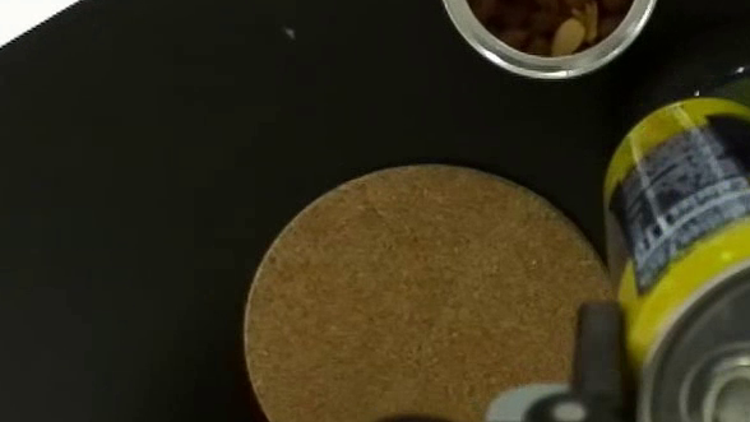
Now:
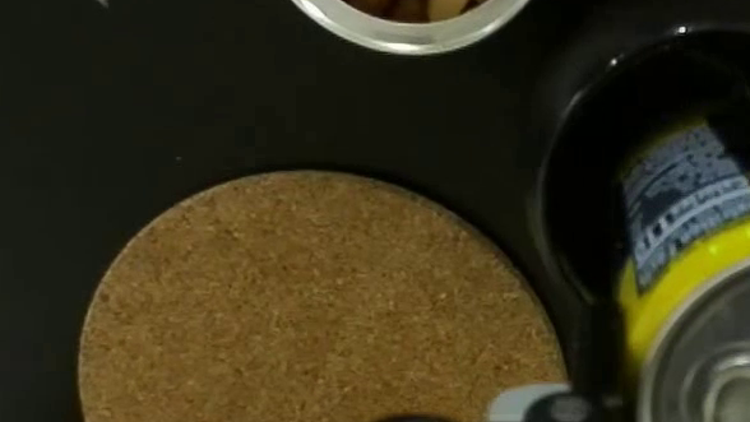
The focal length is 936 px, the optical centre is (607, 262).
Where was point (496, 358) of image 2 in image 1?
[572, 311]
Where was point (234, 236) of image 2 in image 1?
[378, 213]
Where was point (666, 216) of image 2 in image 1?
moved
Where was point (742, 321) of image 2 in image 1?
moved
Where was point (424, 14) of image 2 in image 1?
[548, 51]
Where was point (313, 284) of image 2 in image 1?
[435, 252]
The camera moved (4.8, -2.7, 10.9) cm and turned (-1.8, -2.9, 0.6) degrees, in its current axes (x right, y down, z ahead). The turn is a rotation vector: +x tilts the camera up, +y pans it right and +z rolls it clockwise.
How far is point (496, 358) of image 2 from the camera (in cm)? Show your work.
In image 1: (572, 311)
Lens distortion: small
With the camera's turn undone = (572, 311) rotated by (1.8, 2.9, -0.6) degrees = (620, 282)
Shift in x = 620 − 496 = 124 px
Pixels from centre = 620 − 607 = 13 px
Depth = (focal length × move right − pixels from centre × move ahead) ÷ shift = (936 × 4.8 − 13 × 10.9) ÷ 124 = (4492.8 − 141.7) ÷ 124 = 4351.1 ÷ 124 = 35.1 cm
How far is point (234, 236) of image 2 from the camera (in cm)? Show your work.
In image 1: (378, 213)
Lens distortion: small
With the camera's turn undone = (378, 213) rotated by (1.8, 2.9, -0.6) degrees = (427, 186)
Shift in x = 427 − 234 = 193 px
Pixels from centre = 427 − 607 = -180 px
Depth = (focal length × move right − pixels from centre × move ahead) ÷ shift = (936 × 4.8 − (-180) × 10.9) ÷ 193 = (4492.8 − (-1962)) ÷ 193 = 6454.8 ÷ 193 = 33.4 cm
